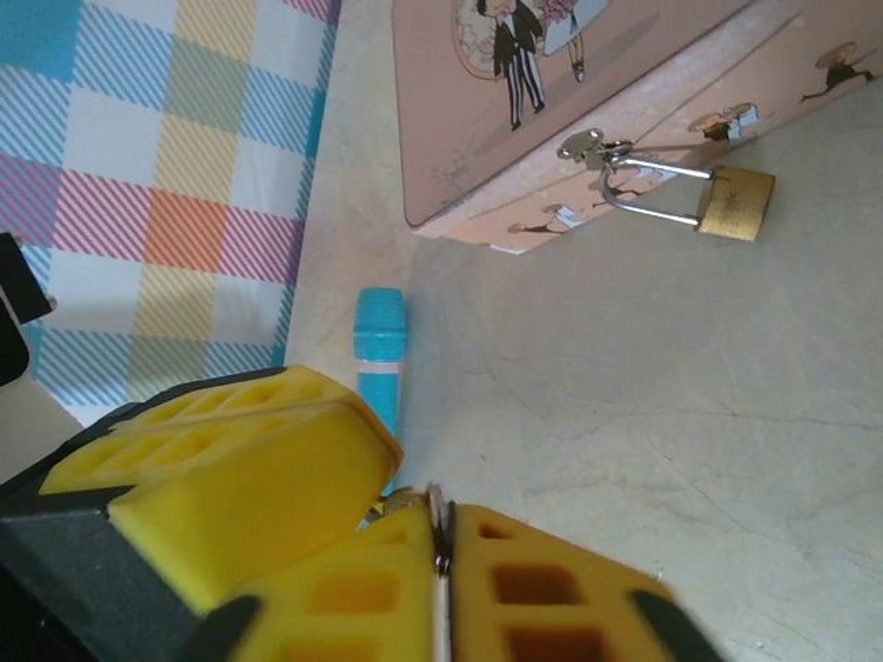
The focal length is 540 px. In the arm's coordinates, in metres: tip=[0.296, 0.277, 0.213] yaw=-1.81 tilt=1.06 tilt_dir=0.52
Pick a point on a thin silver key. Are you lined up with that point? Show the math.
Thin silver key: pixel (438, 513)
Where the gripper would land if lowered vertically: (835, 487)
Offset right in the image ≈ 0.007 m (as if seen from straight overhead; perspective puts the point's pixel left of the landing spot)
Offset up in the image ≈ 0.005 m (as if seen from straight overhead; perspective puts the point's pixel below the landing spot)
Image right, in the arm's axes = (cos(yaw), sin(yaw)) = (cos(-1.81), sin(-1.81)) = (-0.237, -0.972)
Image up, in the arm's axes = (-sin(yaw), cos(yaw)) = (0.972, -0.237)
Move = offset right × image right + offset up × image up = 0.007 × (-0.237, -0.972) + 0.005 × (0.972, -0.237) = (0.003, -0.008) m
Goal = tip + move = (0.296, 0.277) + (0.003, -0.008) = (0.299, 0.269) m
Length of the move = √(0.003² + (-0.008)²) = 0.009 m
Lined up (within 0.02 m)? 0.009 < 0.02, so yes
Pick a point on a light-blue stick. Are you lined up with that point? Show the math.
Light-blue stick: pixel (378, 352)
Where the gripper would land if lowered vertically: (835, 487)
Offset right in the image ≈ -0.291 m
Offset up in the image ≈ 0.099 m
Image right, in the arm's axes = (cos(yaw), sin(yaw)) = (cos(-1.81), sin(-1.81)) = (-0.237, -0.972)
Image up, in the arm's axes = (-sin(yaw), cos(yaw)) = (0.972, -0.237)
Move = offset right × image right + offset up × image up = -0.291 × (-0.237, -0.972) + 0.099 × (0.972, -0.237) = (0.165, 0.259) m
Goal = tip + move = (0.296, 0.277) + (0.165, 0.259) = (0.461, 0.536) m
Length of the move = √(0.165² + 0.259²) = 0.307 m
Lined up (within 0.02 m)? 0.307 ≥ 0.02, so no
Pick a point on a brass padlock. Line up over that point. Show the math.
Brass padlock: pixel (731, 204)
Where the gripper would land if lowered vertically: (835, 487)
Offset right in the image ≈ -0.013 m
Offset up in the image ≈ 0.121 m
Image right, in the arm's axes = (cos(yaw), sin(yaw)) = (cos(-1.81), sin(-1.81)) = (-0.237, -0.972)
Image up, in the arm's axes = (-sin(yaw), cos(yaw)) = (0.972, -0.237)
Move = offset right × image right + offset up × image up = -0.013 × (-0.237, -0.972) + 0.121 × (0.972, -0.237) = (0.121, -0.016) m
Goal = tip + move = (0.296, 0.277) + (0.121, -0.016) = (0.417, 0.261) m
Length of the move = √(0.121² + (-0.016)²) = 0.122 m
Already lined up (within 0.02 m)? 0.122 ≥ 0.02, so no
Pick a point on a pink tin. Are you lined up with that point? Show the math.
Pink tin: pixel (552, 111)
Where the gripper would land if lowered vertically: (835, 487)
Offset right in the image ≈ -0.055 m
Offset up in the image ≈ 0.163 m
Image right, in the arm's axes = (cos(yaw), sin(yaw)) = (cos(-1.81), sin(-1.81)) = (-0.237, -0.972)
Image up, in the arm's axes = (-sin(yaw), cos(yaw)) = (0.972, -0.237)
Move = offset right × image right + offset up × image up = -0.055 × (-0.237, -0.972) + 0.163 × (0.972, -0.237) = (0.171, 0.015) m
Goal = tip + move = (0.296, 0.277) + (0.171, 0.015) = (0.467, 0.292) m
Length of the move = √(0.171² + 0.015²) = 0.172 m
Lined up (within 0.02 m)? 0.172 ≥ 0.02, so no
